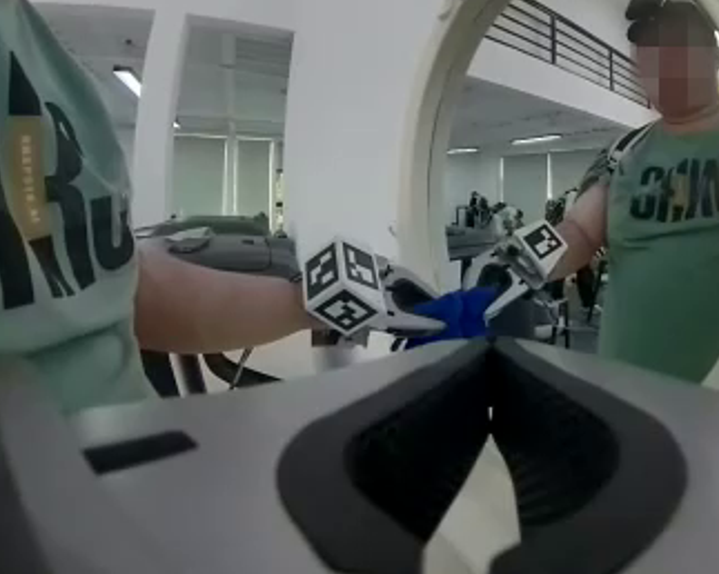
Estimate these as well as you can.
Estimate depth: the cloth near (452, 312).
About 46.8 cm.
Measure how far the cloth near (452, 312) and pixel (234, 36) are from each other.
About 292.4 cm.
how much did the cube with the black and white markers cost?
can't tell from the photo
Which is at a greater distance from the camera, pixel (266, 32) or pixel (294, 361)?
Pixel (266, 32).
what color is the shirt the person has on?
it's green with dark lettering.
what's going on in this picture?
a person in a printed t-shirt stands by a mirror in what looks like a gym, wearing a hand-held device with black and white marker patterns, with dark gripper jaws in the foreground.
